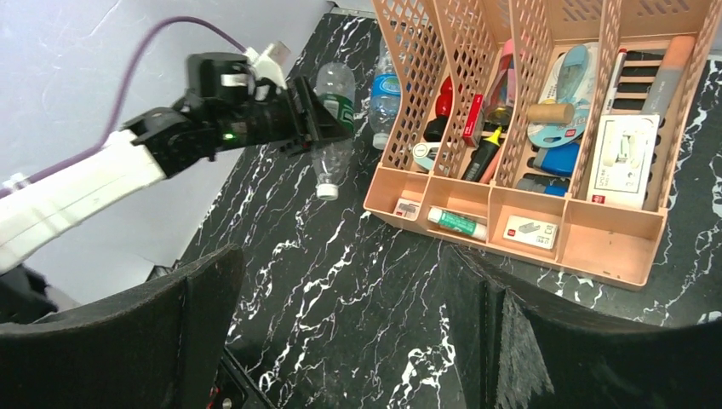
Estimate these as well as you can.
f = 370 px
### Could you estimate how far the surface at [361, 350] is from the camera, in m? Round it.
0.54

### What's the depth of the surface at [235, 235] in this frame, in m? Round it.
0.76

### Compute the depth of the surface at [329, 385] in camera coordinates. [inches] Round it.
22

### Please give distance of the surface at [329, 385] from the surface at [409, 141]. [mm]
389

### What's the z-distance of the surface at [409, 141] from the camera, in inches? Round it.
23

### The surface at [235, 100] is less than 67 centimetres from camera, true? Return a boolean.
True

